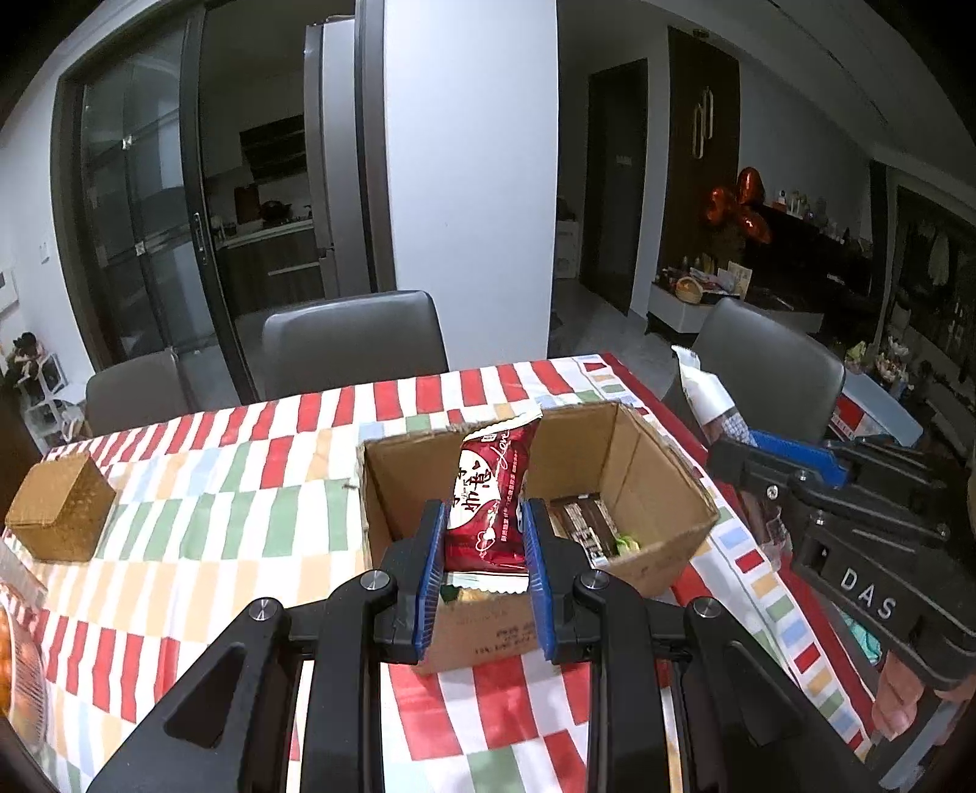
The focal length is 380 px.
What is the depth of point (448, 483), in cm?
32.0
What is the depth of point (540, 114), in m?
0.966
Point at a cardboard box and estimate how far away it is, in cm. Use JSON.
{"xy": [591, 447], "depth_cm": 34.0}
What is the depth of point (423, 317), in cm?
70.9
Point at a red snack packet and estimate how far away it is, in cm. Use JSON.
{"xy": [482, 540], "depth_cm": 10.8}
